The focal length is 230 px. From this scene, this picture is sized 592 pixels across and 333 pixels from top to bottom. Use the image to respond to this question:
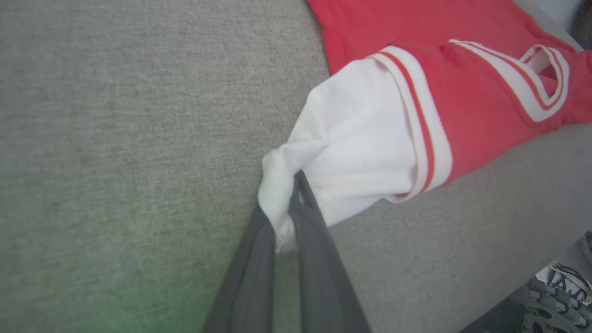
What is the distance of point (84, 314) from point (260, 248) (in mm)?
67

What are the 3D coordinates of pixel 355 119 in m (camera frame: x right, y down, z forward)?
(0.027, -0.018, 0.103)

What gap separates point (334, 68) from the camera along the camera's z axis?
13.1cm

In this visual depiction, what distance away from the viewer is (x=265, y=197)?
76 millimetres

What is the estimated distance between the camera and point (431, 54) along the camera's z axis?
11.8cm

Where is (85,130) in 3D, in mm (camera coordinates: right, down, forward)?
(-83, -11, 85)

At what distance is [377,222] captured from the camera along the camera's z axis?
4.44 inches

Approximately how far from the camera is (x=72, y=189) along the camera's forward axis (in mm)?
79

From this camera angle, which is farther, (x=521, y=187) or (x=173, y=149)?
(x=521, y=187)

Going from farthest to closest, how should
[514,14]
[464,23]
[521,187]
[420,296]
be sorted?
[514,14]
[464,23]
[521,187]
[420,296]

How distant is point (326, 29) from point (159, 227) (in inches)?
5.51

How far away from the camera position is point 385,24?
6.33 inches

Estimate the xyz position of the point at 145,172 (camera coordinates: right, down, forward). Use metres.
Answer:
(-0.059, 0.005, 0.087)

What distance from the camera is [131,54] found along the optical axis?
0.101 meters

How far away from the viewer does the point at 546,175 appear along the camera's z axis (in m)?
0.166

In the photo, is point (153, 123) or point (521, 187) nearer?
point (153, 123)

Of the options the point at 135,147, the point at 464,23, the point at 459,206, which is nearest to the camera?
the point at 135,147

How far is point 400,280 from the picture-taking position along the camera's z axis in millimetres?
110

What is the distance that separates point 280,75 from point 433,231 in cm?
11.9

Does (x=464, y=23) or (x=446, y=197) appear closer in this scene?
(x=446, y=197)

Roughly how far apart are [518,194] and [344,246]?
0.464 feet

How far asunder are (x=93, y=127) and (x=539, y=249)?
27.6 cm

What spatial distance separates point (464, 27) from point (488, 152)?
15.6cm
